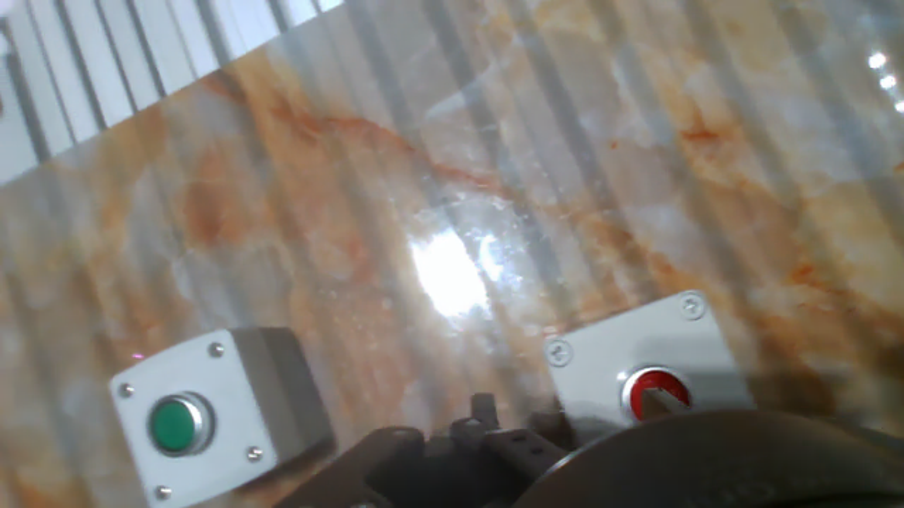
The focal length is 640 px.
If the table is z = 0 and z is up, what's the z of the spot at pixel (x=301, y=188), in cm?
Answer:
0.0 centimetres
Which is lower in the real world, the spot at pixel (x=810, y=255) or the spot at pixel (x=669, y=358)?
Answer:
the spot at pixel (x=810, y=255)
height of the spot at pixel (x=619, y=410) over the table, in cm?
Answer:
8.6 centimetres
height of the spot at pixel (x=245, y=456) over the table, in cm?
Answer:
7.3 centimetres
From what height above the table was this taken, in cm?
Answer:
36.9 centimetres
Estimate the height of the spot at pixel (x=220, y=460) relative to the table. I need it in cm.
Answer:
7.4 centimetres
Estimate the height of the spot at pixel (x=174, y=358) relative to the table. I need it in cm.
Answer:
7.4 centimetres
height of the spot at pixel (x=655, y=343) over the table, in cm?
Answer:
8.5 centimetres
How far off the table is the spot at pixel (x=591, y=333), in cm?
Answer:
8.5 centimetres
